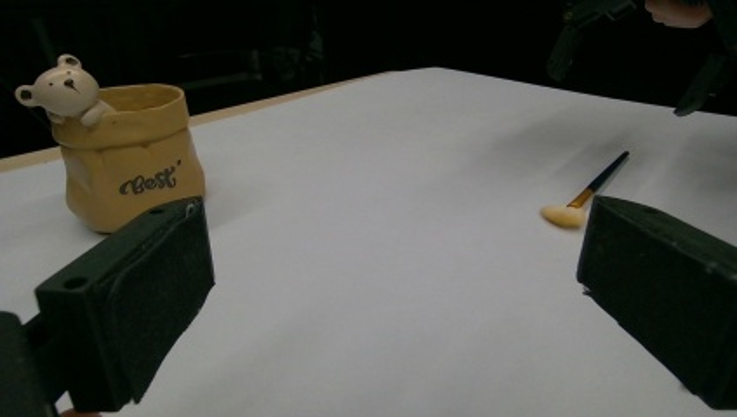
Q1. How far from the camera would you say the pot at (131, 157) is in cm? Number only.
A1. 22.4

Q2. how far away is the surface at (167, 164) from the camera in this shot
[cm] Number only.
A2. 24.0

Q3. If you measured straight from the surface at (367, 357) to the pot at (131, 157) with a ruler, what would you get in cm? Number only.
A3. 18.0

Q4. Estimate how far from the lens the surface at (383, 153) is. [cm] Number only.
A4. 35.7

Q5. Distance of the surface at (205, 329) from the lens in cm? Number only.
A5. 17.9

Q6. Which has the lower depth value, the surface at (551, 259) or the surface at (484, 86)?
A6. surface at (551, 259)

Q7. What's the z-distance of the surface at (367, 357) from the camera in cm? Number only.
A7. 16.7

